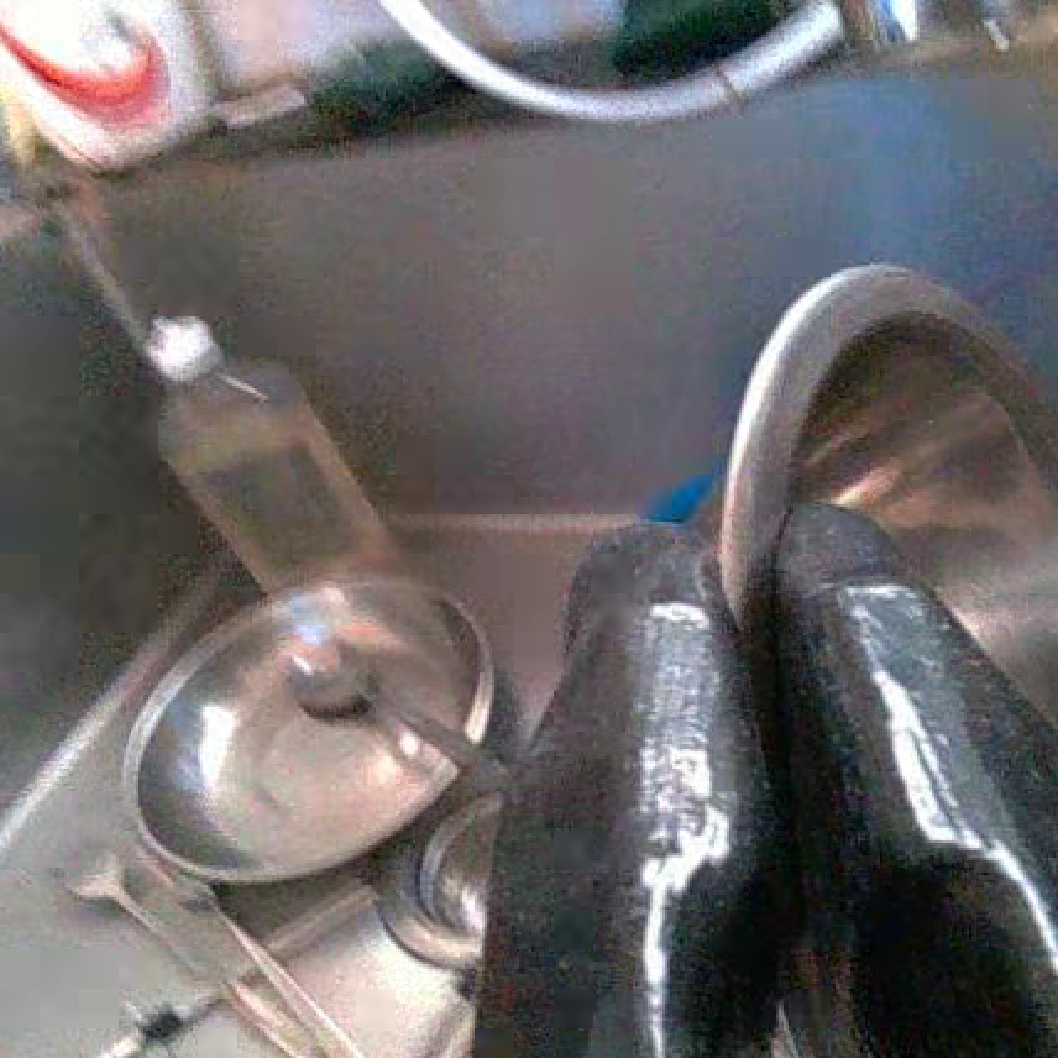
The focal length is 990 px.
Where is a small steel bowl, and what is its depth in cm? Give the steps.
Location: (250, 789)
Opposite edges: (134, 816), (486, 641)
Size in the image = sqrt((486 - 134)^2 + (816 - 641)^2) = 393 px
Actual size: about 17.5 cm
Distance from the camera = focal length * actual size / size in the image = 990 * 17.5 / 393 = 44.1 cm
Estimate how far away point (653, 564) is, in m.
0.081
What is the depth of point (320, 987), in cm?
39.1
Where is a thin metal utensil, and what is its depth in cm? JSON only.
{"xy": [97, 876], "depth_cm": 45.3}
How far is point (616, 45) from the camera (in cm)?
38.4
